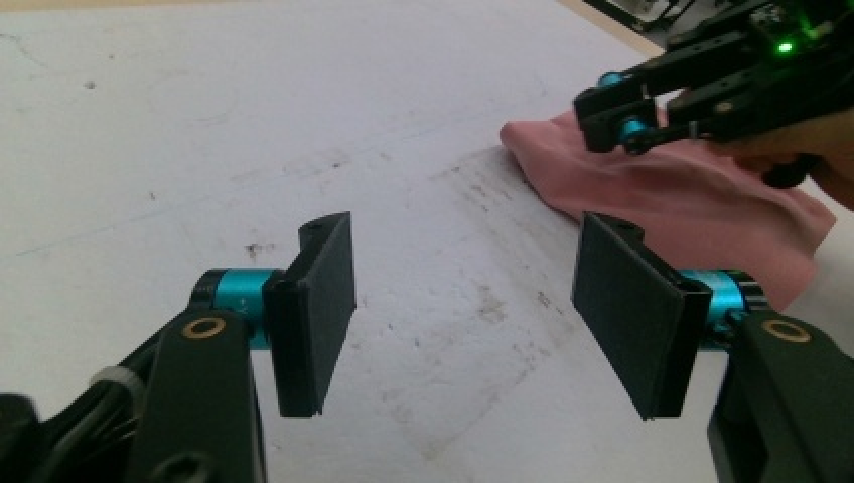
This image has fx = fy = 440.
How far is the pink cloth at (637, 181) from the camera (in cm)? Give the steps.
Actual span ≈ 20.0 cm
Edges: (512, 123), (814, 264)
Apparent span = √((814 - 512)² + (264 - 123)²) = 333 px
Depth = focal length · actual span / apparent span = 440 · 20.0 / 333 = 26.4 cm
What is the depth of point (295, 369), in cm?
7.8
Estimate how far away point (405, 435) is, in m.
0.166
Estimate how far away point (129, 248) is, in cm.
19.0
